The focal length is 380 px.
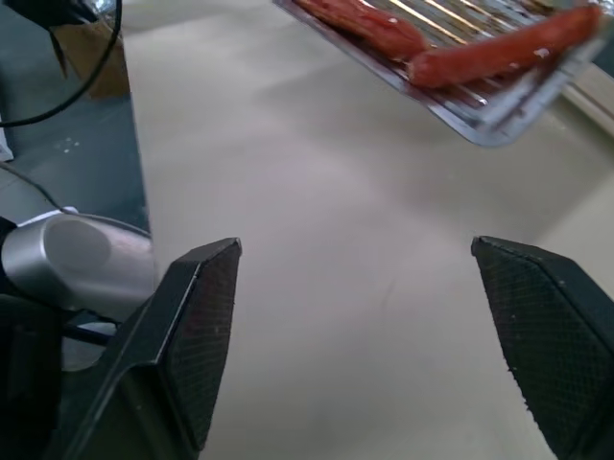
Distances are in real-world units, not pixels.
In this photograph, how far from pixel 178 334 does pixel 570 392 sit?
0.218ft

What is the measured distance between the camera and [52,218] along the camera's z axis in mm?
367

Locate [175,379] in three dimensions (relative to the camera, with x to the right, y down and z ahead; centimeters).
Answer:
(-2.0, 2.4, 6.0)

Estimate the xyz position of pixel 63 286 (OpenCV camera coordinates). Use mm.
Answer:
(-222, 52, 349)

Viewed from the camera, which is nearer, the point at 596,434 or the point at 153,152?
the point at 596,434

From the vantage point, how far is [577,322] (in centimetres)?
6.2

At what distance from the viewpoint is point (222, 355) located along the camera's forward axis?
0.262 ft

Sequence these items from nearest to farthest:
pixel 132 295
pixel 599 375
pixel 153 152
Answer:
1. pixel 599 375
2. pixel 153 152
3. pixel 132 295

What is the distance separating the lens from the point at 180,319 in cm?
6.3

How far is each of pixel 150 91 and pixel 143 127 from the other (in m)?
0.05

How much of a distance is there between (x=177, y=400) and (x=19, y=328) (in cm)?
32.1

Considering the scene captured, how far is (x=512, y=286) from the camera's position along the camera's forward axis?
82mm

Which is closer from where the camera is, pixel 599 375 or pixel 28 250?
pixel 599 375

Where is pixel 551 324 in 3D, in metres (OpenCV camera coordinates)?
(0.045, 0.017, 0.069)

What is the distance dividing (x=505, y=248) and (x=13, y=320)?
358 mm

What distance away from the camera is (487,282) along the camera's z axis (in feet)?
0.31

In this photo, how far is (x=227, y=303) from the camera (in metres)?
0.09

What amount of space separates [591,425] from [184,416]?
6.6 centimetres

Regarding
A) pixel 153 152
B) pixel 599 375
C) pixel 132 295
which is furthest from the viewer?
pixel 132 295

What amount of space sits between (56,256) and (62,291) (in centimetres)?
3.4

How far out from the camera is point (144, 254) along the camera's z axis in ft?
1.44

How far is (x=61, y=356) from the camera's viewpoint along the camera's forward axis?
1.060ft
